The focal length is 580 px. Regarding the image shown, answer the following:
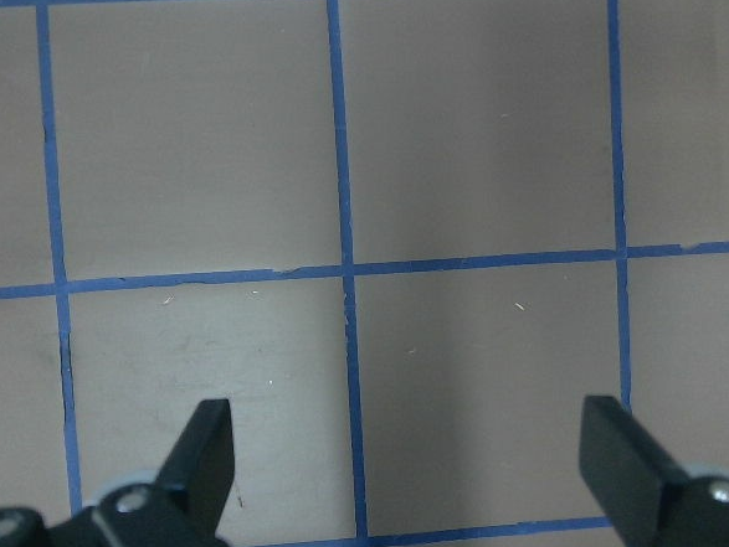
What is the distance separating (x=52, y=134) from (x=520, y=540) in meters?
0.530

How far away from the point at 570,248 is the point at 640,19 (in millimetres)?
208

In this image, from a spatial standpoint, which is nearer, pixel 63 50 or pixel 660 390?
pixel 63 50

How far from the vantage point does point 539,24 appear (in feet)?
1.629

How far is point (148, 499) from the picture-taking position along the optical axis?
0.324 ft

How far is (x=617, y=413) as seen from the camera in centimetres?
13.1

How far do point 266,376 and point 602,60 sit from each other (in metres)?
0.398

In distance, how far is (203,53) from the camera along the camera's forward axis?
48.3 cm

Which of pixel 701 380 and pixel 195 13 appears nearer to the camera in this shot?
pixel 195 13

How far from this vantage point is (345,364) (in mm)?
499

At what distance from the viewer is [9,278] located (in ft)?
1.577

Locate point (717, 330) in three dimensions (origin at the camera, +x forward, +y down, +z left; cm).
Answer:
(51.6, 5.1, -31.4)

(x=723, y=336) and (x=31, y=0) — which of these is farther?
(x=723, y=336)

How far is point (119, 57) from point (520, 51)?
0.338m

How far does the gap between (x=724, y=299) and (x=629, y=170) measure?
144 mm

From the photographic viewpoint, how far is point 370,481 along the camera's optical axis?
50.4 cm

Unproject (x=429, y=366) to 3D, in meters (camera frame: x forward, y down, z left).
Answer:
(0.503, 0.080, -0.056)

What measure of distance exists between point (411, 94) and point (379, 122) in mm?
36

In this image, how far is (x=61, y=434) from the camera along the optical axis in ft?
1.601

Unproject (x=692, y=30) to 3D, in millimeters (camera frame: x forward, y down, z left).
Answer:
(504, -213, -286)

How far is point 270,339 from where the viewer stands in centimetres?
49.5
